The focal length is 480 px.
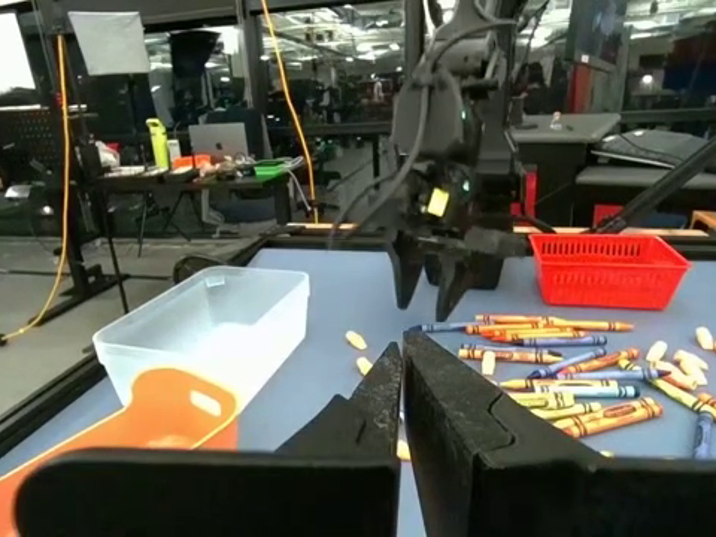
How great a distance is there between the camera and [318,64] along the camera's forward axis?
3429 mm

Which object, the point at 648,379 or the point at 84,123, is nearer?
the point at 648,379

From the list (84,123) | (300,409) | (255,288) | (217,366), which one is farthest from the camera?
(84,123)

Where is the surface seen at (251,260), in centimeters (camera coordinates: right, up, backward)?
(-16.9, 1.3, -76.0)

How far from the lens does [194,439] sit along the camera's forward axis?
1.136ft

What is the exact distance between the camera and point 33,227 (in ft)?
12.182

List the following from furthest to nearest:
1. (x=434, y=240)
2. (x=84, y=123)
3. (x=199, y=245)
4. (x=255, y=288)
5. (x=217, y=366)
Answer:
(x=199, y=245), (x=84, y=123), (x=255, y=288), (x=434, y=240), (x=217, y=366)

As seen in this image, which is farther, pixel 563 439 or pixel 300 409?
pixel 300 409

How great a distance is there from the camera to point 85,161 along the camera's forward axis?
7.084 ft

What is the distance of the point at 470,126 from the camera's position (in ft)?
1.385

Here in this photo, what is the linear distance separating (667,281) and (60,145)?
2.342m

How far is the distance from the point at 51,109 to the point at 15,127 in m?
0.238

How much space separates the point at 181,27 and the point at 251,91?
2.344 feet

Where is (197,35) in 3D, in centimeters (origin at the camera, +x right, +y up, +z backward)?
(-114.7, 166.5, -340.8)

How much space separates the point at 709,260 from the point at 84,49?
362.3cm

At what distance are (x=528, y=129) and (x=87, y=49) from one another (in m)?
3.163

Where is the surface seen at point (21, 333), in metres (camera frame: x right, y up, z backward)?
(-1.752, -0.338, -2.439)

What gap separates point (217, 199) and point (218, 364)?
9.784 feet

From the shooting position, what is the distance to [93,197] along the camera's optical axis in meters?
2.335

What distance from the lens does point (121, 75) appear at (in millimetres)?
3353

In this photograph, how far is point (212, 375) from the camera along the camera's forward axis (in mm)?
353

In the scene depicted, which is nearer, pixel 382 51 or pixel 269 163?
pixel 269 163

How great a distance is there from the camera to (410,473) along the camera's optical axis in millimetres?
321
